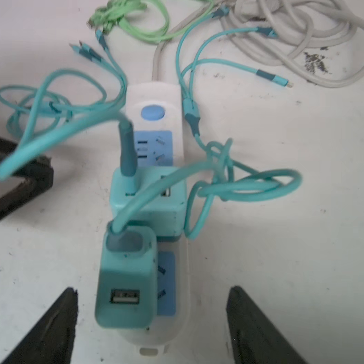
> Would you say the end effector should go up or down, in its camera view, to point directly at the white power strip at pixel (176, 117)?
Up
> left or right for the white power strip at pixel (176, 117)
Right
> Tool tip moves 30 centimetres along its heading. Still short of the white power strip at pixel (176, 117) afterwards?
No
